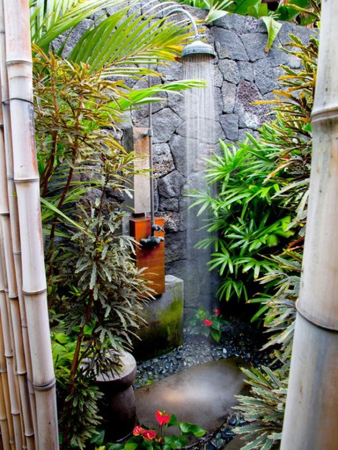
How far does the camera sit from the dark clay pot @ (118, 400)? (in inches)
Approx. 91.5 inches
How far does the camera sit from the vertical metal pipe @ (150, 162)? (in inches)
Approx. 108.8 inches
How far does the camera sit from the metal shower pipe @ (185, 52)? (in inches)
Approx. 98.4 inches
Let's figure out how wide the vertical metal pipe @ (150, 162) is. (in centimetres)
Approx. 2.2 centimetres
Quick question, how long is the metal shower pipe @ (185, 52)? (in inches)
Approx. 48.2 inches
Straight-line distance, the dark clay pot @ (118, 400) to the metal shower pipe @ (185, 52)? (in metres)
Approx. 1.804 metres
